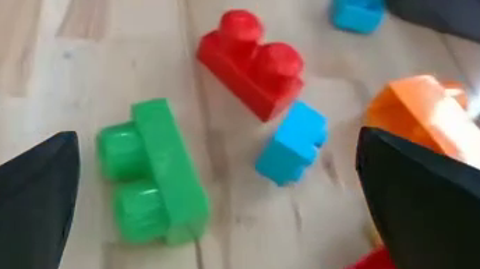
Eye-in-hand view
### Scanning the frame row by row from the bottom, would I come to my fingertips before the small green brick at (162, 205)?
no

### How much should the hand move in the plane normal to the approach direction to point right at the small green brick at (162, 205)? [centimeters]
2.1 left / 6.7 down

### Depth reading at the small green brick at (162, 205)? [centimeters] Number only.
19.8

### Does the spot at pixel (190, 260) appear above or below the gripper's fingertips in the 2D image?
below

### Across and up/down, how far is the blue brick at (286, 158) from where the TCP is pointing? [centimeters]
4.1 right / 6.6 down

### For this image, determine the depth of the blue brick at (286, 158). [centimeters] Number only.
23.4

